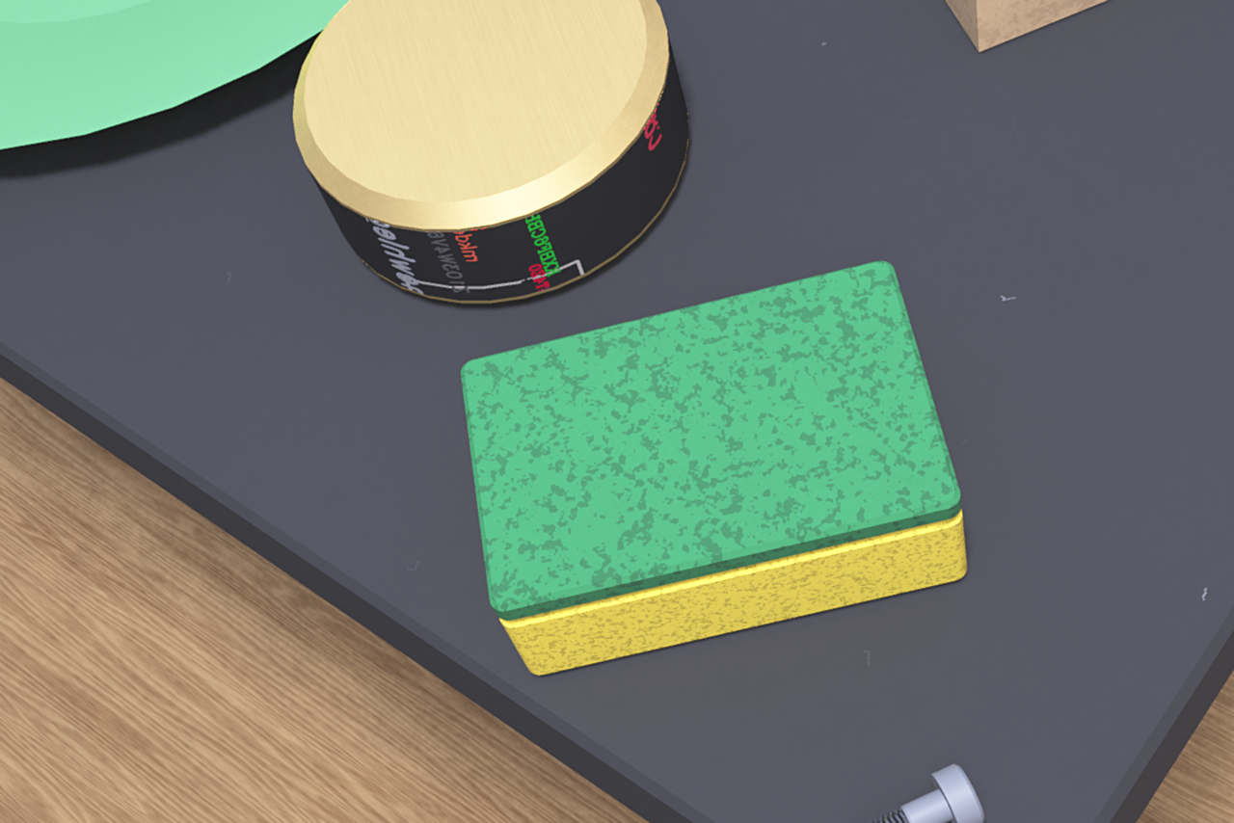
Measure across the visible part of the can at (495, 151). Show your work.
Real span ≈ 8.5 cm
Opposite edges: (300, 151), (686, 151)
Span in pixels = 686 − 300 = 386 px
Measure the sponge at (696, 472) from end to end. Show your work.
Real span ≈ 8.7 cm
Opposite edges: (480, 525), (937, 415)
Span in pixels = √((937 − 480)² + (525 − 415)²) = 470 px
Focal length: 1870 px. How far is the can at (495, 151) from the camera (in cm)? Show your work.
Depth = focal length × real span ÷ span in pixels = 1870 × 8.5 ÷ 386 = 41.2 cm
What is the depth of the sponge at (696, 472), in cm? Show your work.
Depth = focal length × real span ÷ span in pixels = 1870 × 8.7 ÷ 470 = 34.6 cm
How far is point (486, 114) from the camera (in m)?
0.398
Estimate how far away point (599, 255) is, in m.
0.407
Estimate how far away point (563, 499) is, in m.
0.348
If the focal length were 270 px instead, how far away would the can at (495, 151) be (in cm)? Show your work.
Depth = focal length × real span ÷ span in pixels = 270 × 8.5 ÷ 386 = 5.9 cm
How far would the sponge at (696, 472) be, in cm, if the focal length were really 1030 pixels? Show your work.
Depth = focal length × real span ÷ span in pixels = 1030 × 8.7 ÷ 470 = 19.1 cm
